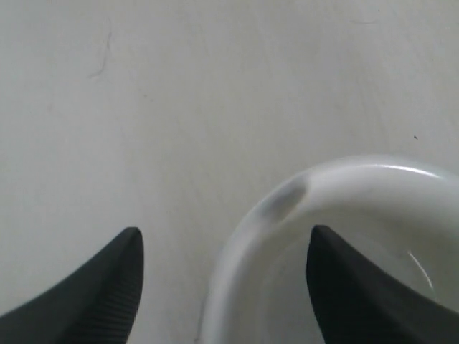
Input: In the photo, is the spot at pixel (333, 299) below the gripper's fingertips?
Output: Yes.
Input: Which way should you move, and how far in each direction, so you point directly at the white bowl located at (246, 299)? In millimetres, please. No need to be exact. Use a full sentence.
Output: Lining up the fingers on the white bowl means moving them 9 mm right and 43 mm down.
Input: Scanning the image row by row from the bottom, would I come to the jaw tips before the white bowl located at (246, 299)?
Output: No.
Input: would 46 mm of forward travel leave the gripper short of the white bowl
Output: no
